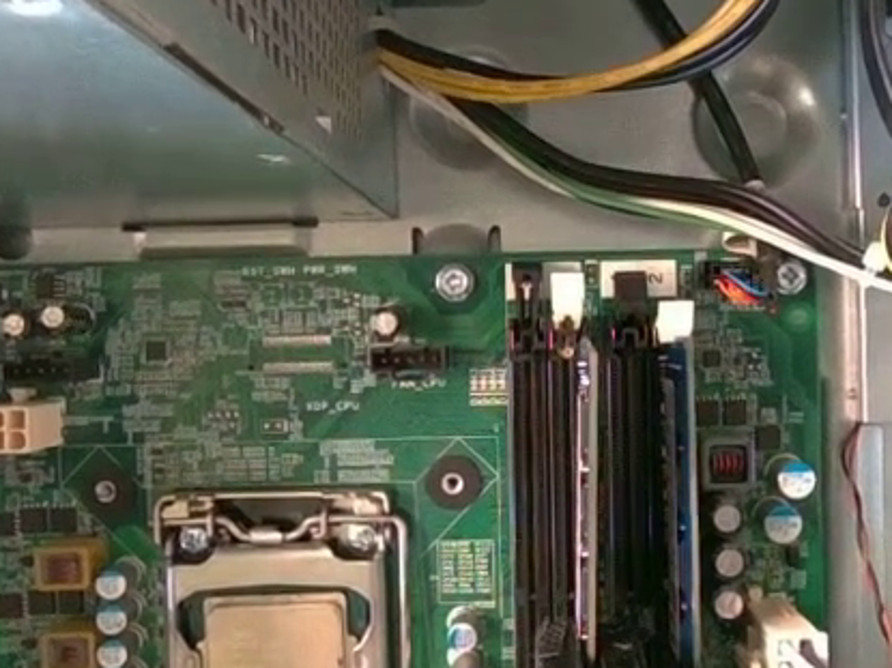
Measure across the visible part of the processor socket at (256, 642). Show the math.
Physical size ≈ 5.1 cm
Edge pixels: (167, 648), (407, 632)
Size in the image = √((407 − 167)² + (648 − 632)²) = 241 px
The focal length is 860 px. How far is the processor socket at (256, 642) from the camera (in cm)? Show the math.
Depth = focal length × physical size / size in the image = 860 × 5.1 / 241 = 18.2 cm
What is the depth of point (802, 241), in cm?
17.7
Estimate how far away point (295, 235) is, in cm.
18.9
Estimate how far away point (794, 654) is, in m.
0.16
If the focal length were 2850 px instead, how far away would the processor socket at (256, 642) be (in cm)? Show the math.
Depth = focal length × physical size / size in the image = 2850 × 5.1 / 241 = 60.3 cm
